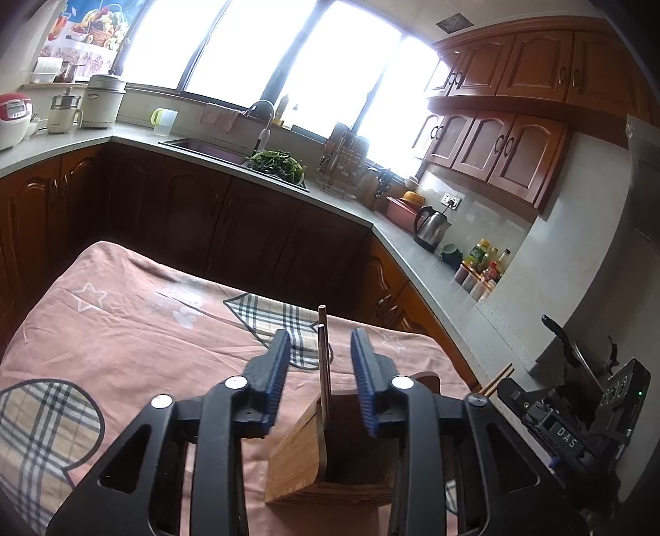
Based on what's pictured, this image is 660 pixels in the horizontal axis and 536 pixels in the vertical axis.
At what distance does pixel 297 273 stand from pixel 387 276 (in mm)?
511

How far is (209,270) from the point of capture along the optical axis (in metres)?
1.259

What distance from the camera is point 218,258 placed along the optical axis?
4.048 feet

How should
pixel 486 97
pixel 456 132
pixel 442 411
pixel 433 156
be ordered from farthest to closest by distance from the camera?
pixel 433 156
pixel 456 132
pixel 486 97
pixel 442 411

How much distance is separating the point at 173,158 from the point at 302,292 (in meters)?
0.954

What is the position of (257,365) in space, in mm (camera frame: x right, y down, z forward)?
(-24, 37, 93)

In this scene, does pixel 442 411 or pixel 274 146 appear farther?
pixel 274 146

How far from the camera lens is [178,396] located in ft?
0.751

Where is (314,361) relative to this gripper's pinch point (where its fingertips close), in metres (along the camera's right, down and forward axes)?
(-0.005, 0.107, 0.248)

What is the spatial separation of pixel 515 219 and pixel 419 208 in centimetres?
61.1

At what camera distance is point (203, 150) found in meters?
1.230

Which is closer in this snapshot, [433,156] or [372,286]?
[372,286]

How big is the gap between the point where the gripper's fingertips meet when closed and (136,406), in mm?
228

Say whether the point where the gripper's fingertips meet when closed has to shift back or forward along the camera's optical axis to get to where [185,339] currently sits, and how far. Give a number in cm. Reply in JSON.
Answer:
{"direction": "forward", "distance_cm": 17.0}

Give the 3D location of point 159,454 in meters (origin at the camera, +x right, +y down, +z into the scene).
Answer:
(-0.043, 0.050, 0.045)

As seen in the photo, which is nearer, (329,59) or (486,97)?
(486,97)

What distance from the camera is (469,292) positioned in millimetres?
975

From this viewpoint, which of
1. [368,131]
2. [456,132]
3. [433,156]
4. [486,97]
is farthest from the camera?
[368,131]

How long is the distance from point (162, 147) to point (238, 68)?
974mm

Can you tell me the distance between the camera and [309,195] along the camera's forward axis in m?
1.136

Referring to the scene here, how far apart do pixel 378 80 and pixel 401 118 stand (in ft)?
1.175

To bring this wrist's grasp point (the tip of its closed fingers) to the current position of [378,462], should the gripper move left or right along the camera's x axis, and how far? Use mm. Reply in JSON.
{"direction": "right", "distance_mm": 48}

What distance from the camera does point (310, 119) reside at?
5.159 ft

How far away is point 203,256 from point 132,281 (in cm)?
93.7

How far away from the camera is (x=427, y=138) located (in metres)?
1.412

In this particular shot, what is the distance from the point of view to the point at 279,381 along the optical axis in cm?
9.3

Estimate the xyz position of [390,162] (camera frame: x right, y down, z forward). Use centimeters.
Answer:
(56.6, -83.9, 179.3)
